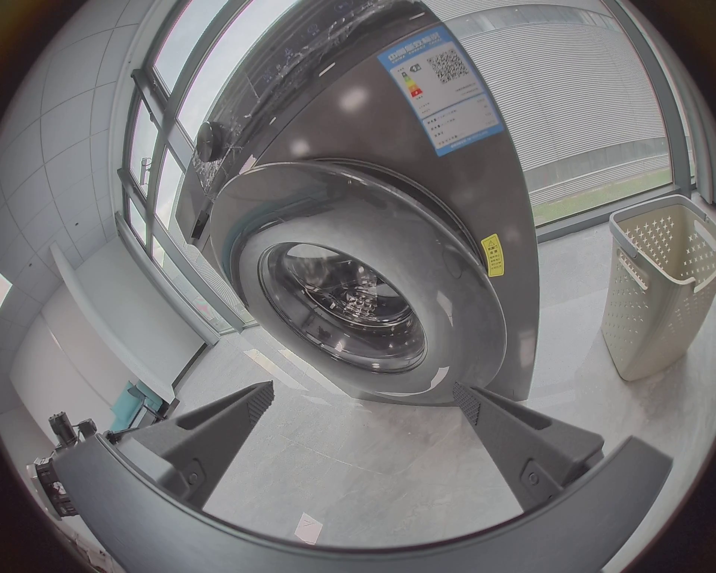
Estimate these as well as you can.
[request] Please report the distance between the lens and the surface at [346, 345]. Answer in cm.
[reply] Close to 44.5 cm.
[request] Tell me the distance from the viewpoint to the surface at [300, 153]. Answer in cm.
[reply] It's about 18.3 cm away.
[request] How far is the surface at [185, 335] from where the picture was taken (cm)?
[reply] Depth: 257.1 cm.
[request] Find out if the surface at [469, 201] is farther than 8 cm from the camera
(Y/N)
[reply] Y
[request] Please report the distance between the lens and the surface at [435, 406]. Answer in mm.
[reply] Close to 512 mm.
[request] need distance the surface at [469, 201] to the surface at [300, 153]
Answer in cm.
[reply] 18.5 cm
